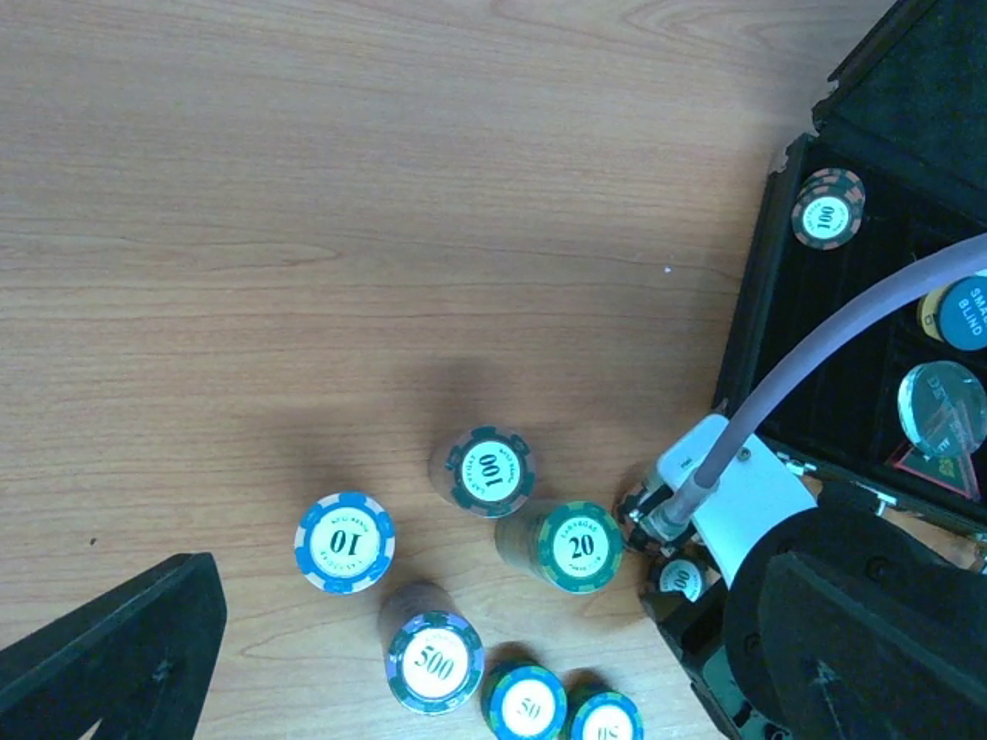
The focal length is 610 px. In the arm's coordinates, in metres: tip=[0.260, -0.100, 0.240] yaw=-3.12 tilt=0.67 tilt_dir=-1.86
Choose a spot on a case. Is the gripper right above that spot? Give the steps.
Case: at (902, 119)
Where the gripper would land: (391, 524)
Gap right in the picture ≈ 0.299 m
Gap up in the picture ≈ 0.241 m
Picture right, in the arm's axes = (cos(yaw), sin(yaw)) = (cos(-3.12), sin(-3.12)) = (-1.000, -0.022)
Picture up, in the arm's axes = (-sin(yaw), cos(yaw)) = (0.022, -1.000)
Move = gap right × picture right + gap up × picture up = 0.299 × (-1.000, -0.022) + 0.241 × (0.022, -1.000) = (-0.294, -0.248) m
Goal = tip + move = (0.260, -0.100) + (-0.294, -0.248) = (-0.034, -0.348) m
Length of the move = √((-0.294)² + (-0.248)²) = 0.385 m
Lined up (within 0.02 m)? 0.385 ≥ 0.02, so no
